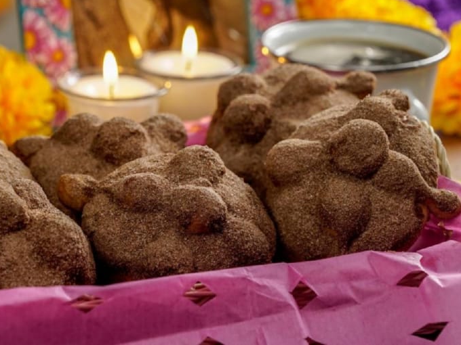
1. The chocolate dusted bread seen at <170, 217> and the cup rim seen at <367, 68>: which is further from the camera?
The cup rim
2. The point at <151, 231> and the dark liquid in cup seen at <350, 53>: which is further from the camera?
The dark liquid in cup seen at <350, 53>
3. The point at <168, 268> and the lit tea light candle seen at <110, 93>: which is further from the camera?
The lit tea light candle seen at <110, 93>
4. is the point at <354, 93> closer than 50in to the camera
Yep
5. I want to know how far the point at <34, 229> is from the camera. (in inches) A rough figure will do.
18in
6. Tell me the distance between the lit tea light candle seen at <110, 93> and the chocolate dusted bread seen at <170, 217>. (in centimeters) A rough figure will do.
17cm
